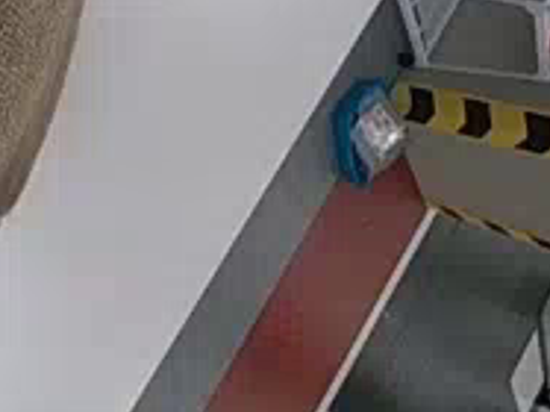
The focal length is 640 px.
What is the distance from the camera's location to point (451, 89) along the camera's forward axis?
2.167 metres

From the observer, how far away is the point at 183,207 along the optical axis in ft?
1.095

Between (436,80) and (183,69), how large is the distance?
200.9cm

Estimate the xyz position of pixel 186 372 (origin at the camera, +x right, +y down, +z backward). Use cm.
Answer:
(-26.4, 49.1, -185.2)

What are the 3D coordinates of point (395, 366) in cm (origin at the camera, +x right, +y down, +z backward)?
(60.1, 82.4, -336.5)

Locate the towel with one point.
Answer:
(4, 39)

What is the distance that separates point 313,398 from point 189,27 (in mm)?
2549

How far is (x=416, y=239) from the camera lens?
297.7cm

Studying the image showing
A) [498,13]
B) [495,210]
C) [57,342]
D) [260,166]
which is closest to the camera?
[57,342]

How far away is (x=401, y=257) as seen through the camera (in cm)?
293.9

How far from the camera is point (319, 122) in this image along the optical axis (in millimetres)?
1972

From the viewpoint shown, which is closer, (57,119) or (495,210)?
(57,119)

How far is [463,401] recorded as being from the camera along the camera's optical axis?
4.894 metres

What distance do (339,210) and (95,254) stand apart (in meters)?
2.034

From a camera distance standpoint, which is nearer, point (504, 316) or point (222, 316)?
point (222, 316)

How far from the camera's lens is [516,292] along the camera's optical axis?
503.7 centimetres

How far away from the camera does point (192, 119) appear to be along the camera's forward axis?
1.043ft

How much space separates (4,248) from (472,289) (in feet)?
13.119
